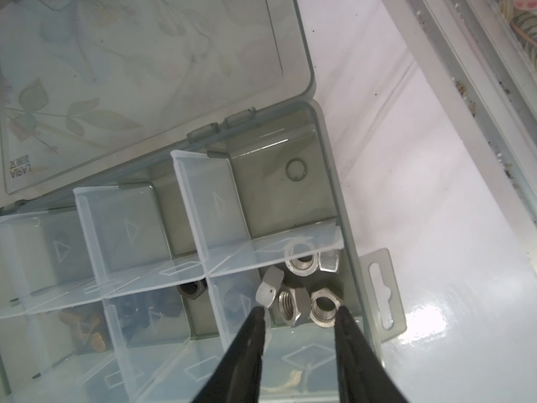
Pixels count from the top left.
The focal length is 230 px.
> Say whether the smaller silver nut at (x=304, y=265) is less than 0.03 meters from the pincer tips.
nope
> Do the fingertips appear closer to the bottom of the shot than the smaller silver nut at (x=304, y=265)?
Yep.
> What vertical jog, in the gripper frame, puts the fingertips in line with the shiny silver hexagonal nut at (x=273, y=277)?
Go 0.027 meters down.
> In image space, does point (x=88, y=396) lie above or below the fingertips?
Point (x=88, y=396) appears below the fingertips in the picture.
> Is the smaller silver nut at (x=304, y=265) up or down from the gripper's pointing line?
Shift down.
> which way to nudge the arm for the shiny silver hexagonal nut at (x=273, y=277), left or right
I'm going with left.
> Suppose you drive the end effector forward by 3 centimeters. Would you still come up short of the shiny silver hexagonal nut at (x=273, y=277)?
yep
